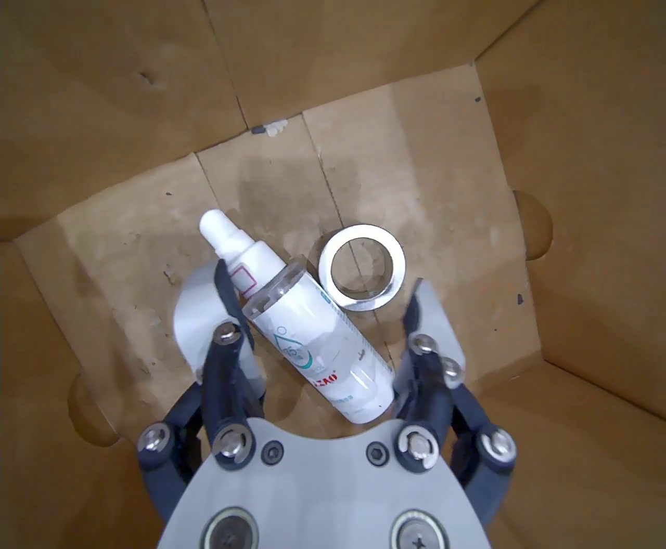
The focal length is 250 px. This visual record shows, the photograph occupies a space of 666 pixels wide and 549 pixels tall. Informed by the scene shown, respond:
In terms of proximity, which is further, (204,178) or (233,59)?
(204,178)

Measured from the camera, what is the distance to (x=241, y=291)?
0.121m

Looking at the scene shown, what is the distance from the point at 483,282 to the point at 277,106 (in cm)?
16.4

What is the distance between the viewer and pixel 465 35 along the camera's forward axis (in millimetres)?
112

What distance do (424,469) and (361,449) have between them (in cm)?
1.5

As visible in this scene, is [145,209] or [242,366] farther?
[145,209]

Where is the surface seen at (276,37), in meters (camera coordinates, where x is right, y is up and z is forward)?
(-0.016, 0.081, 0.079)

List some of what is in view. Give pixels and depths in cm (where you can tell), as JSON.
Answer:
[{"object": "silver ring-shaped roll", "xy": [363, 274]}, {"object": "white spray bottle", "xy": [312, 342], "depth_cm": 11.7}]

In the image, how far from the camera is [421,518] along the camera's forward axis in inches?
1.93

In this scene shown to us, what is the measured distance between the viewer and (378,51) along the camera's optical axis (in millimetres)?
106

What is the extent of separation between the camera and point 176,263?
0.451ft

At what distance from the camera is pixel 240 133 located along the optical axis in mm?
132

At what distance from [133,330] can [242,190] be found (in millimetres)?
101

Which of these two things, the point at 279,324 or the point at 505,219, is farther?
the point at 505,219

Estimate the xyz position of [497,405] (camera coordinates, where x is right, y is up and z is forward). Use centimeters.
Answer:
(12.2, -8.8, 16.8)

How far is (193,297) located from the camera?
0.093 m

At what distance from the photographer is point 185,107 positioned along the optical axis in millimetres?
95

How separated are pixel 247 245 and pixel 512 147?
0.175 meters
